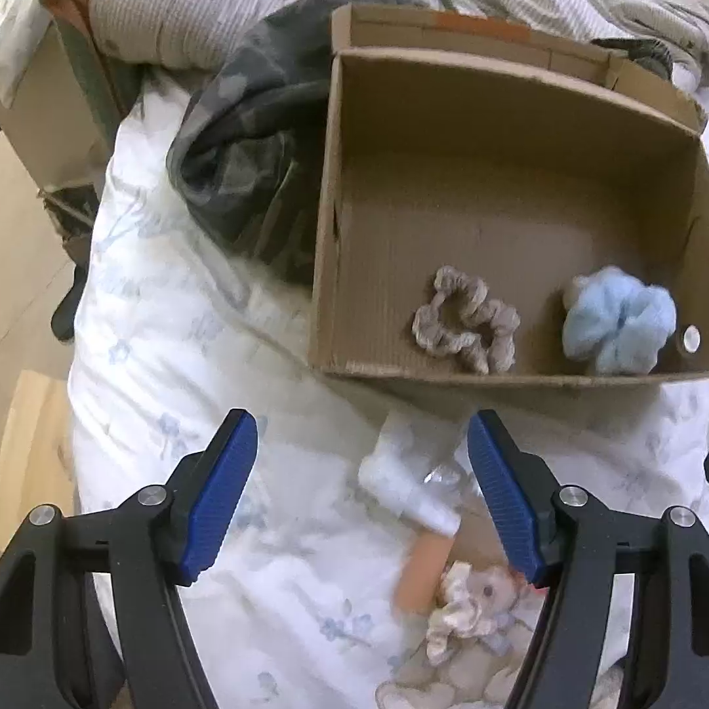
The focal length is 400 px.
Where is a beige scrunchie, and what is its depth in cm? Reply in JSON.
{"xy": [465, 317], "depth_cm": 27.0}
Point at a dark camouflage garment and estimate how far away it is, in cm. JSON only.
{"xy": [242, 151], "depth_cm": 28.9}
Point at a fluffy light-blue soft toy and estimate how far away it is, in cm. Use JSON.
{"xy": [618, 317], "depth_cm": 23.4}
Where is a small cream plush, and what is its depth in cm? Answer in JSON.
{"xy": [471, 603], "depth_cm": 17.5}
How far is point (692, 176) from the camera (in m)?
0.227
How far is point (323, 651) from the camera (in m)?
0.172
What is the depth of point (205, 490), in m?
0.078
